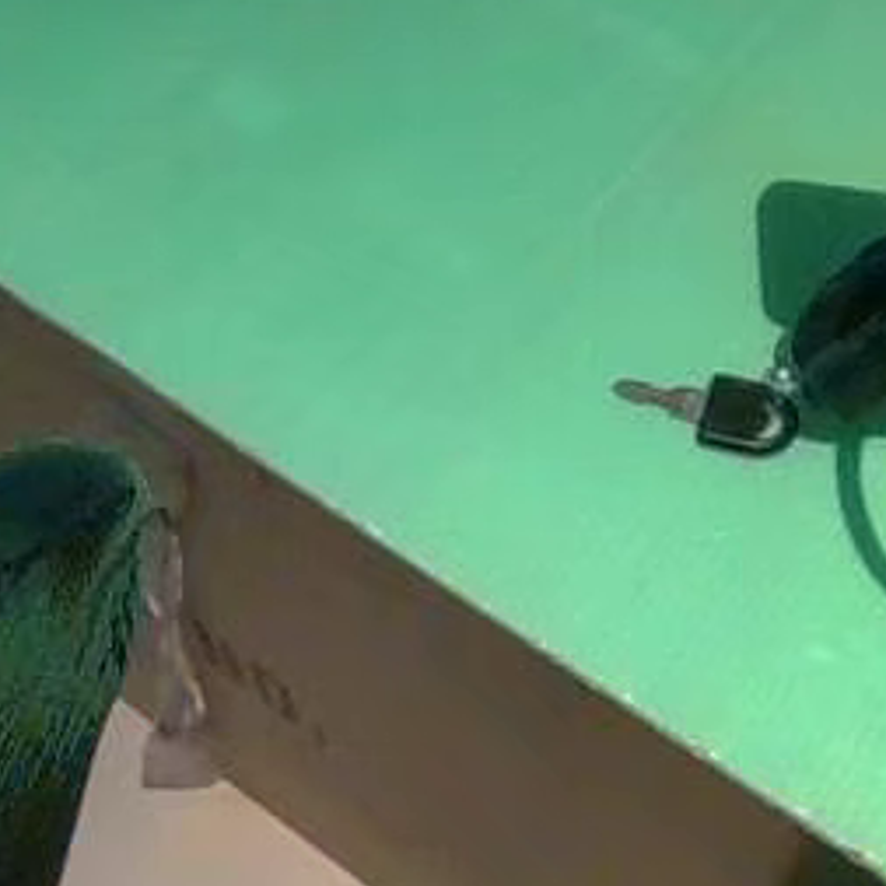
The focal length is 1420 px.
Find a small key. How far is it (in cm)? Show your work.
Position in the image: (737, 414)
Endpoints: (614, 389), (796, 426)
Apparent size = √((796 - 614)² + (426 - 389)²) = 186 px
Real size ≈ 4.3 cm
Depth = focal length · real size / apparent size = 1420 · 4.3 / 186 = 32.8 cm
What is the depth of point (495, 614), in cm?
30.4
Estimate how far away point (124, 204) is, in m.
0.36
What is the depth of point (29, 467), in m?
0.09
